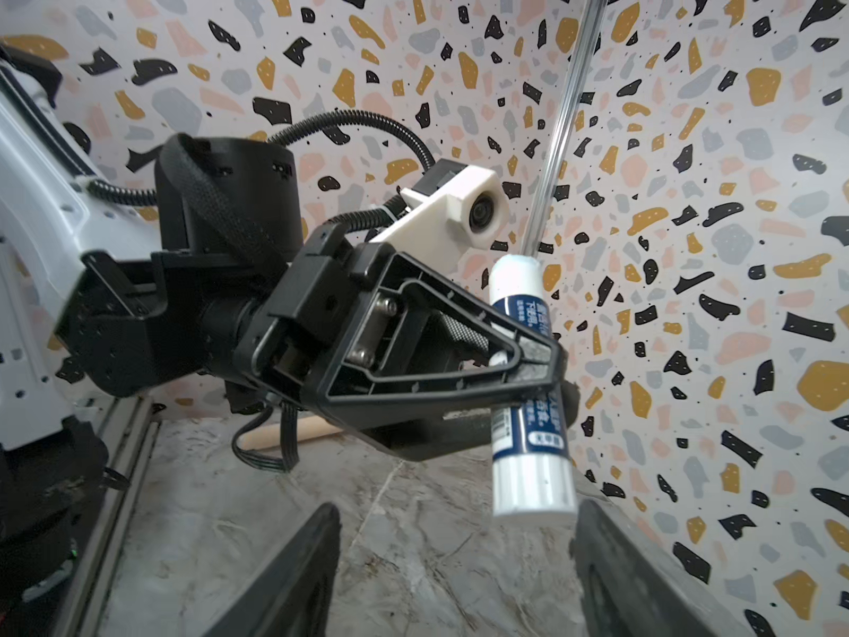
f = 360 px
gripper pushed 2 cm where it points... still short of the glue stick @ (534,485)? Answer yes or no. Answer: no
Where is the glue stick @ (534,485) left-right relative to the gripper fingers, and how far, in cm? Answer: right by 2.3
